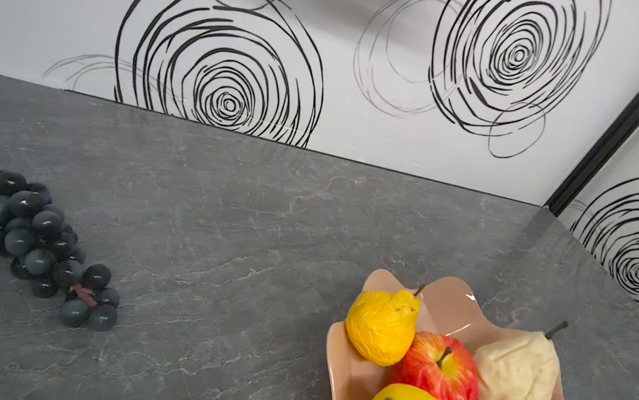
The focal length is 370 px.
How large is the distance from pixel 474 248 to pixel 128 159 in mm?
503

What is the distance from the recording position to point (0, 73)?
515 millimetres

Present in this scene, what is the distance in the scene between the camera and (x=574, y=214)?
2.737ft

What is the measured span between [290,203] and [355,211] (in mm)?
101

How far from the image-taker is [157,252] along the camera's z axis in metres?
0.356

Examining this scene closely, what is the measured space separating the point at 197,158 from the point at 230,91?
154 millimetres

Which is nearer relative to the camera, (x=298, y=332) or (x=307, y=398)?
(x=307, y=398)

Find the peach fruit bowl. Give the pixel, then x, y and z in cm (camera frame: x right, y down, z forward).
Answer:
(334, 376), at (1.1, 11.4, 25.2)

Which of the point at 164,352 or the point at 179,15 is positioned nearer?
the point at 164,352

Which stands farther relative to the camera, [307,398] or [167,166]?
[167,166]

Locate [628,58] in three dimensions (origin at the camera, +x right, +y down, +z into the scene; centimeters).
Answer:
(57.7, -24.6, 68.5)

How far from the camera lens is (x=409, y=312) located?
275 millimetres

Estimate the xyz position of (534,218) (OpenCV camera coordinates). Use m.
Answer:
(0.446, 0.036, 0.754)

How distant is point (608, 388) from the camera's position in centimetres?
44.2

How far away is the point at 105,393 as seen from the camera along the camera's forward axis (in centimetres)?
25.2

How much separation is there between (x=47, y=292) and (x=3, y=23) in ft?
1.353

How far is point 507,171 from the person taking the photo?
2.596ft

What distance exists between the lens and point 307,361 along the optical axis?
0.325m
